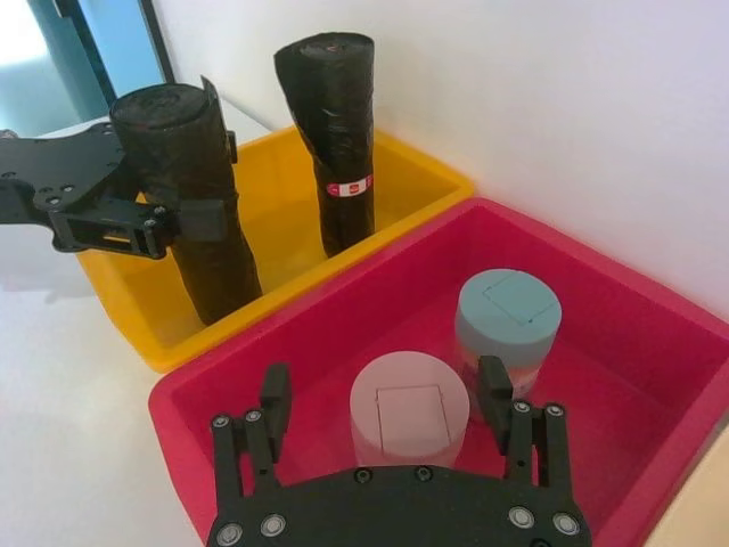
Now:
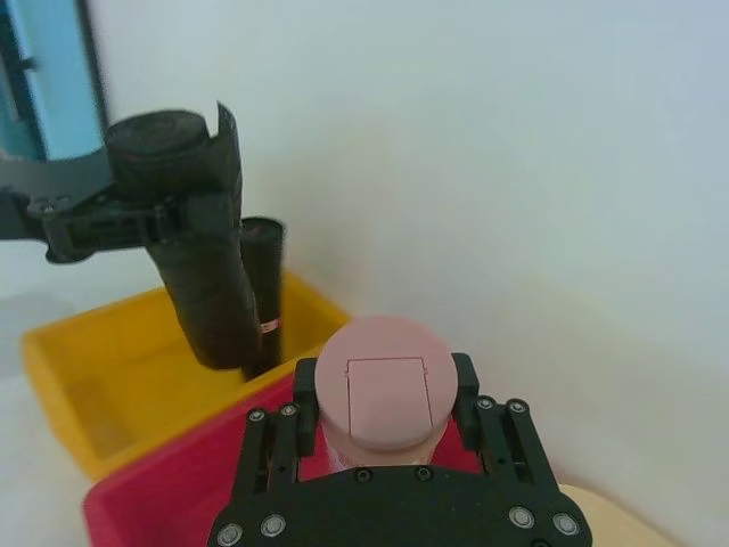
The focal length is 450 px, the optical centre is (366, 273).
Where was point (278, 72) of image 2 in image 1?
out of view
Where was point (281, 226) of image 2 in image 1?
[372, 42]
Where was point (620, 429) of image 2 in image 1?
out of view
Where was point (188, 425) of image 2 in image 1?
[269, 307]
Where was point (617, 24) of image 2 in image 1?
out of view
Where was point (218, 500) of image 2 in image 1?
[315, 398]
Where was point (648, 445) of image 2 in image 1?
out of view
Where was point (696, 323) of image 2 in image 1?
out of view
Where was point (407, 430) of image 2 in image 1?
moved
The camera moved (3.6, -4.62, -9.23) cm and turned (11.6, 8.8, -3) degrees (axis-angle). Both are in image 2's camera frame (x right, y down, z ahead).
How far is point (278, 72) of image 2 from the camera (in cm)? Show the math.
Same point in image 1: out of view, so can't triangulate
Depth by eye ≈ 41.4 cm
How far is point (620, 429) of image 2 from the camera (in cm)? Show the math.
Same point in image 1: out of view, so can't triangulate
Depth by eye ≈ 28.7 cm
